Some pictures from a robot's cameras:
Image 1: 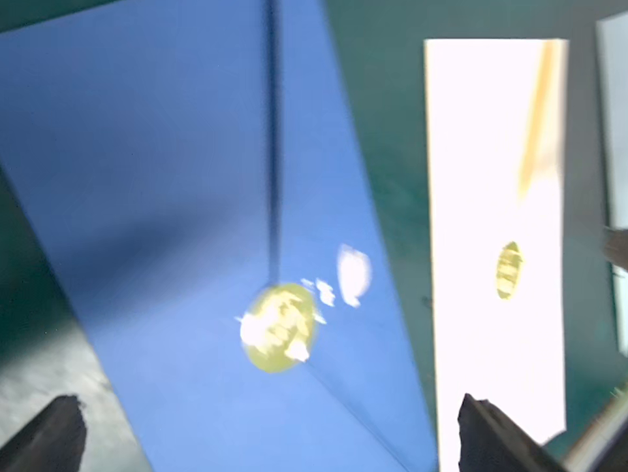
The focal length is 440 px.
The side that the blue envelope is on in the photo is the left.
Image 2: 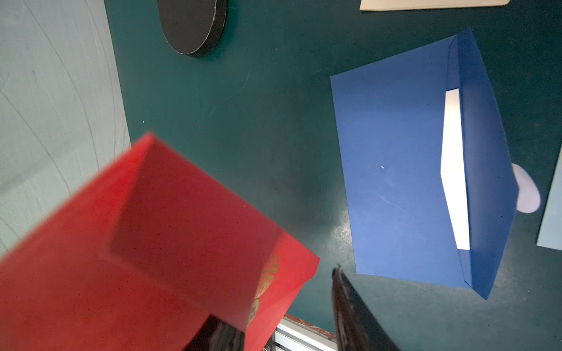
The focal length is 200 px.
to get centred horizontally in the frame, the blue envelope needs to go left.
